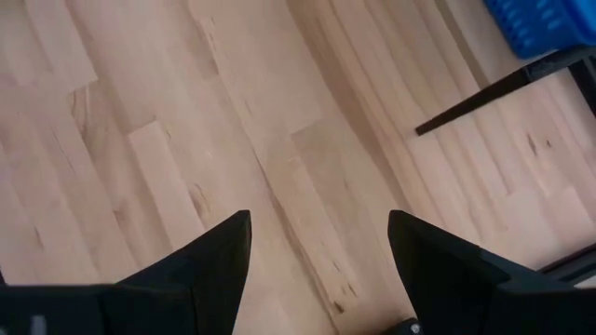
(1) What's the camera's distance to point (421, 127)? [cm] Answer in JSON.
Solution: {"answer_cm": 35.8}
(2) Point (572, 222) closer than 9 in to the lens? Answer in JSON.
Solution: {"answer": false}
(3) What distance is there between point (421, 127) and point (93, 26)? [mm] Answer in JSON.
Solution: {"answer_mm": 424}
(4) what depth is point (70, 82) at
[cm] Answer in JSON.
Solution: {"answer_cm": 37.3}
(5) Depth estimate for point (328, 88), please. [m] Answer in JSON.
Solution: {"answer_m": 0.368}
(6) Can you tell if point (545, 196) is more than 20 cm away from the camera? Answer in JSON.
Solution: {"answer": true}
